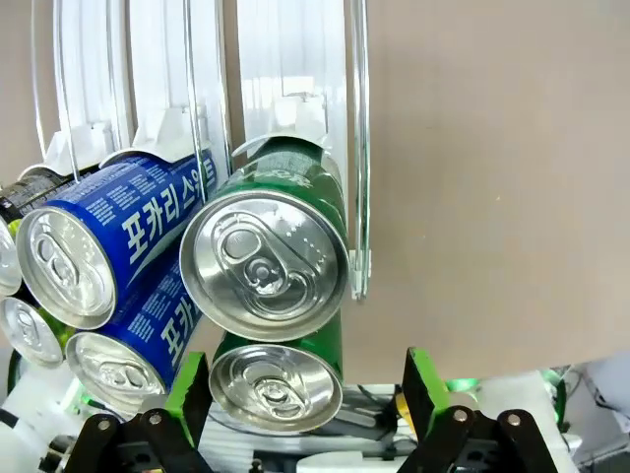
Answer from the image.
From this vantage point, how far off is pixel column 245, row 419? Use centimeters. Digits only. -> 13.4
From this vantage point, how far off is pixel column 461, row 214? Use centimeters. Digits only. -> 24.2
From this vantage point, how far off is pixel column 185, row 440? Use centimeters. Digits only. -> 8.2
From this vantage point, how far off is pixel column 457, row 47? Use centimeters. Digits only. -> 19.2
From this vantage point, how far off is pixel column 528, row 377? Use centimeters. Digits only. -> 46.8
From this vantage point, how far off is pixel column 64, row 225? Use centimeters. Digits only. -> 10.4
